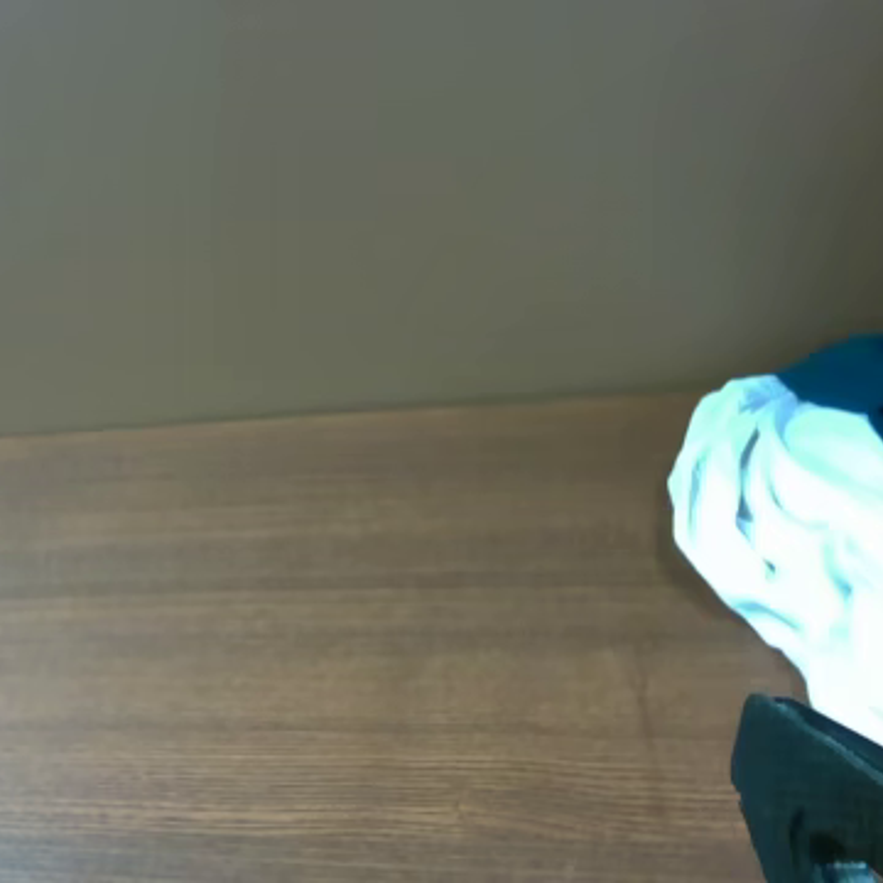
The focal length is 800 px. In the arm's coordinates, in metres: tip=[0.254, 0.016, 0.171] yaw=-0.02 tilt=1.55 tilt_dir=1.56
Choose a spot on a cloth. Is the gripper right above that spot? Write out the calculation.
Cloth: pixel (805, 531)
Going straight down, the gripper lands: below the picture
Error right in the picture: about 0.196 m
Error up in the picture: about 0.265 m
Picture right, in the arm's axes = (cos(yaw), sin(yaw)) = (cos(-0.02), sin(-0.02)) = (1.000, -0.020)
Picture up, in the arm's axes = (-sin(yaw), cos(yaw)) = (0.020, 1.000)
Move = error right * picture right + error up * picture up = 0.196 * (1.000, -0.020) + 0.265 * (0.020, 1.000) = (0.201, 0.261) m
Target = tip + move = (0.254, 0.016) + (0.201, 0.261) = (0.455, 0.277) m
Length of the move = sqrt(0.201^2 + 0.261^2) = 0.329 m
Lined up (within 0.02 m)? 0.329 >= 0.02, so no
